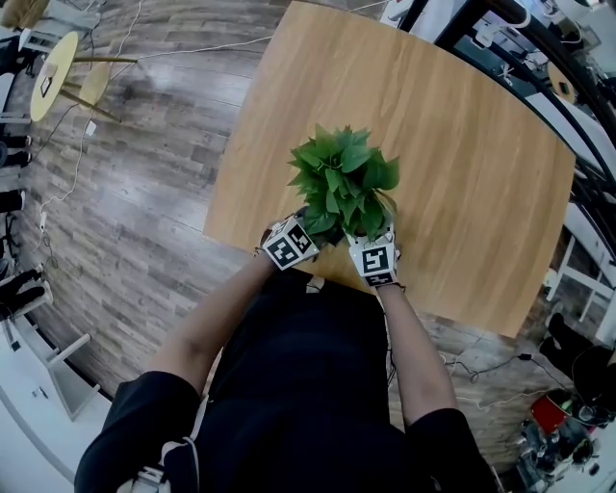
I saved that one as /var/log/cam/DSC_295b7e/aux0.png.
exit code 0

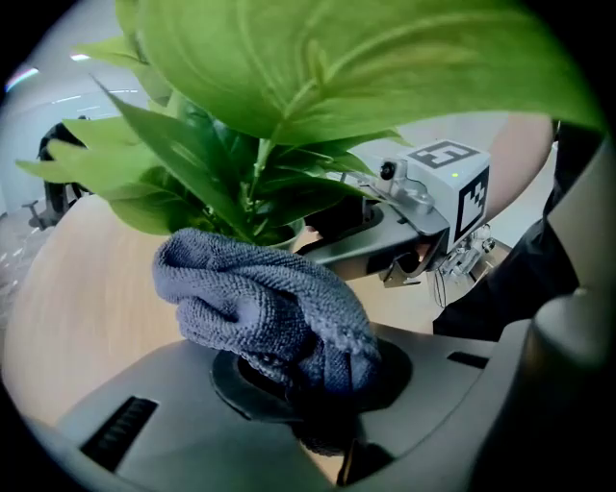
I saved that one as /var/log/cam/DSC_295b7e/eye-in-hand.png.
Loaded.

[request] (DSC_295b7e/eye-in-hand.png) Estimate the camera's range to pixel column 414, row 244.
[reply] 8.9 centimeters from the camera.
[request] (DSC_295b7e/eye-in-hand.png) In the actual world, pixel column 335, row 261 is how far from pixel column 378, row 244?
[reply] They're about 3.0 centimeters apart.
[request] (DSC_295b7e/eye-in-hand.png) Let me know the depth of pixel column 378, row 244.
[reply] Somewhere near 8.8 centimeters.
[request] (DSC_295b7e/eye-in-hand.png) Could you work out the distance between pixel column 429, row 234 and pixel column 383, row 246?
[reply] 3.5 centimeters or so.
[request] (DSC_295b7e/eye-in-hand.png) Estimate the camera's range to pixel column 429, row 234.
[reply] Its depth is about 8.2 centimeters.
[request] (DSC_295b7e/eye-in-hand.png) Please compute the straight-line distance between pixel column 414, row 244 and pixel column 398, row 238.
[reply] Around 1.5 centimeters.
